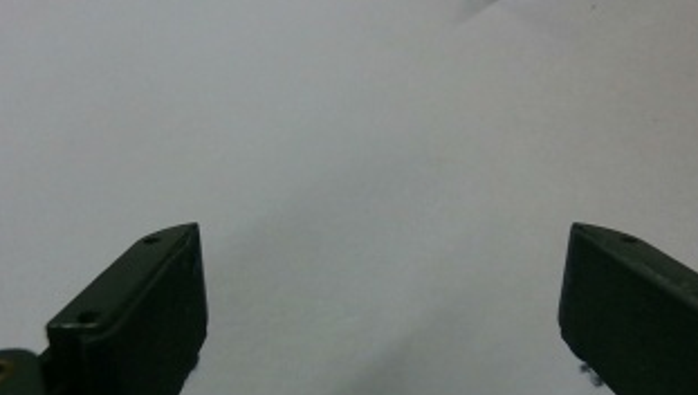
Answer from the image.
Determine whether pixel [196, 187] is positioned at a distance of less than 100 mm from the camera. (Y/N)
N

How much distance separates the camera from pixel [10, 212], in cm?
Looks like 20.3 cm.

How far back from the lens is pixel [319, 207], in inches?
Depth: 7.3 in.

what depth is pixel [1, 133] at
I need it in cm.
Approximately 23.0 cm.

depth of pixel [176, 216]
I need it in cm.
It's 19.2 cm away.

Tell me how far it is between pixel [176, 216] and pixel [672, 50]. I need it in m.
It's about 0.221 m.

